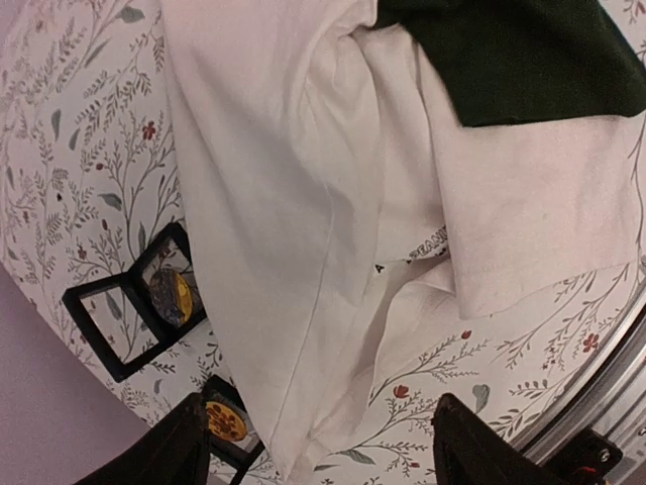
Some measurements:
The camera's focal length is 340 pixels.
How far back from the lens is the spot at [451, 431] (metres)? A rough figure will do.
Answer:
0.08
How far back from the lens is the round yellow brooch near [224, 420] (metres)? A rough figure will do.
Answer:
0.24
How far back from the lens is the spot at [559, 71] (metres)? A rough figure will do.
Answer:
0.16
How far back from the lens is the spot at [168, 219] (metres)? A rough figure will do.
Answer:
0.24
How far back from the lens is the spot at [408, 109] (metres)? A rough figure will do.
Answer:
0.19
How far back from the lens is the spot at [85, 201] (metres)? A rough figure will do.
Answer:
0.26
